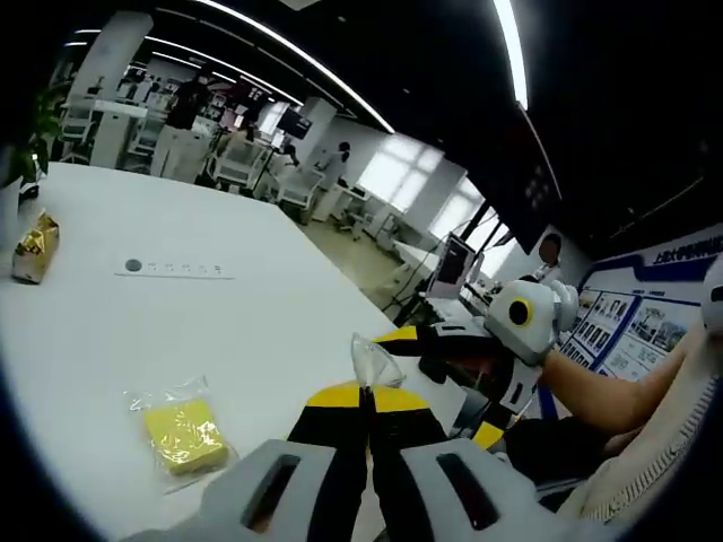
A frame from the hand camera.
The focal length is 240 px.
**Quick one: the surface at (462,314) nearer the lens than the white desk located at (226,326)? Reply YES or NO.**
NO

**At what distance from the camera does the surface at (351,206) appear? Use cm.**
approx. 490.5 cm

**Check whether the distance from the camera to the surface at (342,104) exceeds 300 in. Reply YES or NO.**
NO

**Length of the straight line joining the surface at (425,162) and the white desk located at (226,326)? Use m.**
approx. 5.597 m

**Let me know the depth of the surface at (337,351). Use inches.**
approx. 19.8 in

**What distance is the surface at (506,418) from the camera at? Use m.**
approx. 0.140 m

